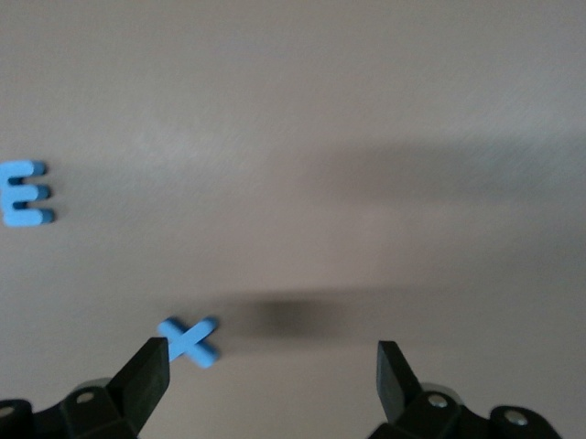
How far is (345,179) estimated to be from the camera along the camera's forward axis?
0.19 meters

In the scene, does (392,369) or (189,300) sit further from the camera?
(189,300)

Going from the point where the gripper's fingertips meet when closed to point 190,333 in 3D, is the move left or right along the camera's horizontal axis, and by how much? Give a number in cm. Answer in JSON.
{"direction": "left", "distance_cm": 5.0}

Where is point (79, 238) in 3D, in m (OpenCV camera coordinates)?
(-0.129, 0.009, 0.209)

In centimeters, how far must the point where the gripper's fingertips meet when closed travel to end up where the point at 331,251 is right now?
6.5

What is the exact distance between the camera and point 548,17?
171 millimetres

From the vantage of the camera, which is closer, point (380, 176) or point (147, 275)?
point (380, 176)

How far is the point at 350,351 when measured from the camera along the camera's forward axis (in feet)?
0.68

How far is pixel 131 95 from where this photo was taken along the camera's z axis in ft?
0.63

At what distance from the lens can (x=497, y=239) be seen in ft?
0.62

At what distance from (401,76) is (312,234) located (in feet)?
0.31

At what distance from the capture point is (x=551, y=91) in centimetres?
17.6

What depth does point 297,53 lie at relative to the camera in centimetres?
18.2

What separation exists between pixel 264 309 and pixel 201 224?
6.1 cm

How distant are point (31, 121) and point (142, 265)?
4.03 inches

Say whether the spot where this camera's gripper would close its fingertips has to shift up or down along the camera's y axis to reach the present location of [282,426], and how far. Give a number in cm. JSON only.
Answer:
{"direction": "down", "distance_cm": 6.4}

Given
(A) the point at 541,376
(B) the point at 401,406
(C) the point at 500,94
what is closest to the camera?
(B) the point at 401,406

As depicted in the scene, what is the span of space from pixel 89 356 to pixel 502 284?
0.25 m

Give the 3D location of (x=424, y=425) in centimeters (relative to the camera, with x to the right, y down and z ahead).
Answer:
(3.4, 5.4, 9.4)

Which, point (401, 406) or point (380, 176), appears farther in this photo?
point (380, 176)

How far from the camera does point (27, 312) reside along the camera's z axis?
0.721 feet

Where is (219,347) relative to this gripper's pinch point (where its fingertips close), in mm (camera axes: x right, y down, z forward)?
(-36, 13, 49)

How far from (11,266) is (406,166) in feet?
0.79

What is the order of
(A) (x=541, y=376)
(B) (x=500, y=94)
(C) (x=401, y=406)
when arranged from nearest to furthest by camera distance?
(C) (x=401, y=406) < (B) (x=500, y=94) < (A) (x=541, y=376)

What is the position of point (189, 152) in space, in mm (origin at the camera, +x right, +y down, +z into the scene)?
(-58, -39, 195)

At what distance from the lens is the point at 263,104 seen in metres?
0.19

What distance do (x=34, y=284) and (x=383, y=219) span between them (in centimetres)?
21.3
